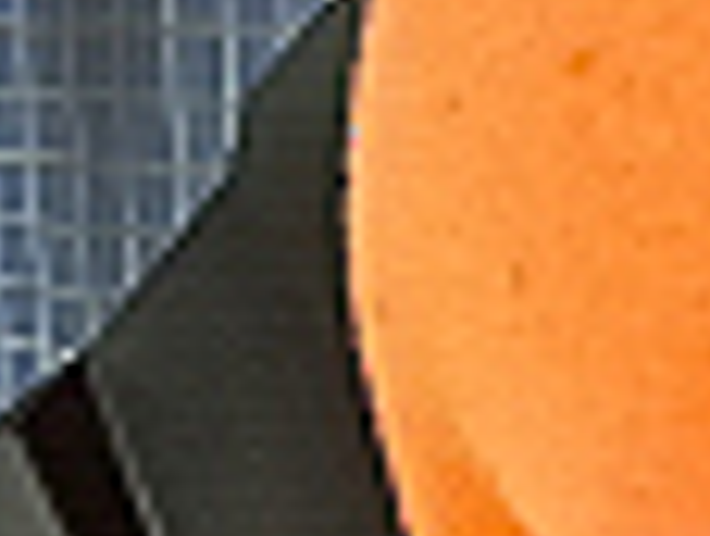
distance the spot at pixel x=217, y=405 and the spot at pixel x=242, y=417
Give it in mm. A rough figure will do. 15 millimetres
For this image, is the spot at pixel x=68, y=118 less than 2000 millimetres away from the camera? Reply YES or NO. YES
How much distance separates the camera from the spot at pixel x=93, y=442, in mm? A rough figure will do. 550 millimetres
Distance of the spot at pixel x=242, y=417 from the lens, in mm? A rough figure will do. 492 millimetres
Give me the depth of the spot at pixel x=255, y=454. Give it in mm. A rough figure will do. 491 millimetres
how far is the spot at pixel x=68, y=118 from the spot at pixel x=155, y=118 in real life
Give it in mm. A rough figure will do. 96 millimetres
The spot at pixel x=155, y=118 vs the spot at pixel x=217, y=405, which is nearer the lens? The spot at pixel x=217, y=405
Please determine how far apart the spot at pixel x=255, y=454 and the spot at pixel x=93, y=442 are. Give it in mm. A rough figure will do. 97 millimetres
